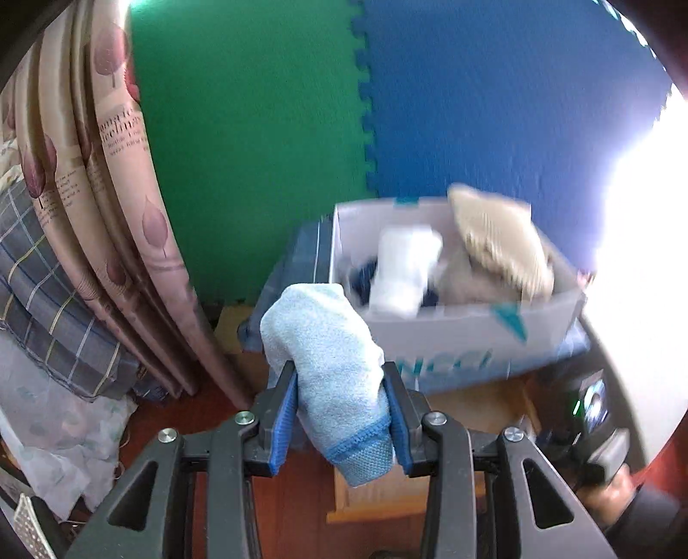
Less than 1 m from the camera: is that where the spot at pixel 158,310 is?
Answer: Yes.
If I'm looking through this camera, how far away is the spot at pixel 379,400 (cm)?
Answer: 9.2 cm.
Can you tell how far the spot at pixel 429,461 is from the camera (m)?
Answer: 0.061 m.
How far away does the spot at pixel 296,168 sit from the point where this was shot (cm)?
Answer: 54.6 cm.
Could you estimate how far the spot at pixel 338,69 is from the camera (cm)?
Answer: 39.0 cm.
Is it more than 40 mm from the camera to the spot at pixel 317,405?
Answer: Yes.
